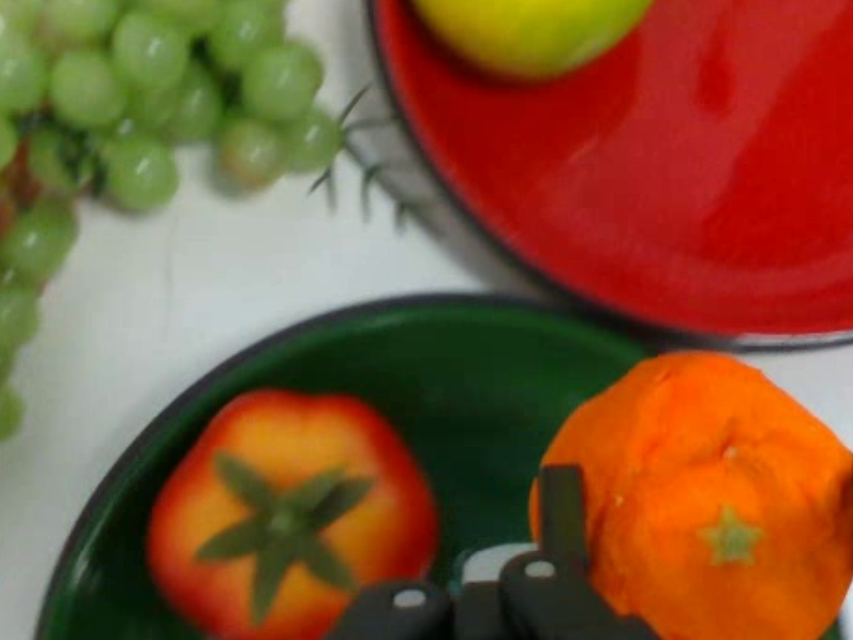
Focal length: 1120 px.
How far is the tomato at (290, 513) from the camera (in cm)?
28.3
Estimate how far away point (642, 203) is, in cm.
36.4
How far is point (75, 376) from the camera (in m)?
0.34
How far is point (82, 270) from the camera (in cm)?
34.7
